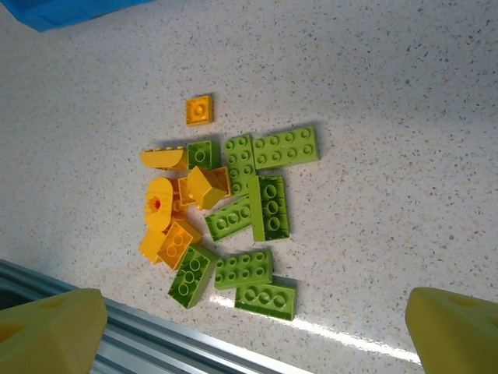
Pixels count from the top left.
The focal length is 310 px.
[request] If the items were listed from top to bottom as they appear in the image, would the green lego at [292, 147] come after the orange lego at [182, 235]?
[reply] no
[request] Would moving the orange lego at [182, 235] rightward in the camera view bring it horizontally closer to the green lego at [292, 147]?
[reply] yes
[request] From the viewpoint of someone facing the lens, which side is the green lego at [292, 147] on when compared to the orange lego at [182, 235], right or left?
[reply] left
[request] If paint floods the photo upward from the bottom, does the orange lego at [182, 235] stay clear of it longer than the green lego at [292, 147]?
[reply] no
